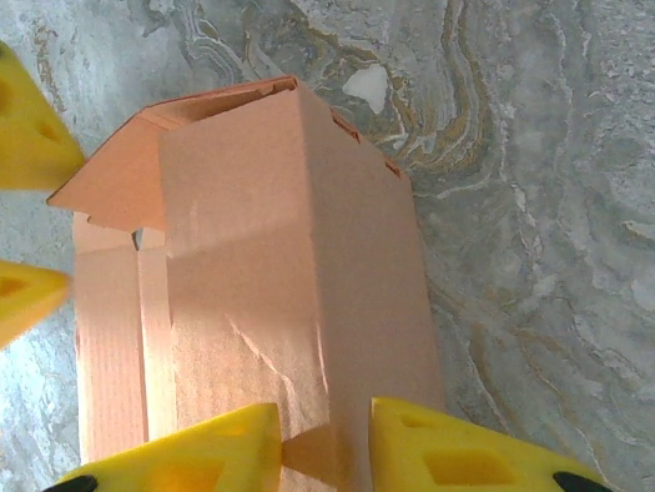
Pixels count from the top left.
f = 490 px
Prompt: 4 cm: is the paper box at pixel (282,264) farther than that from the camera?
Response: yes

Prompt: Checking: how far is the point at (287,240) from my camera right now? Round it.
Response: 10 cm

Prompt: which is deeper the point at (171,456) or the point at (648,480)
Response: the point at (648,480)

Prompt: distance camera the point at (31,157)
Round it.
Response: 12 cm

Prompt: Tell me if the point at (278,45) is nearer to the camera than 50 cm.
Response: yes

Prompt: Camera distance of the point at (620,422)? Round it.
Response: 16 cm

Prompt: Could you estimate how far the point at (353,315) is from the camera? Round it.
Response: 11 cm

Prompt: What distance separates the paper box at pixel (282,264) from the point at (620,422)? Round it.
Response: 13 cm

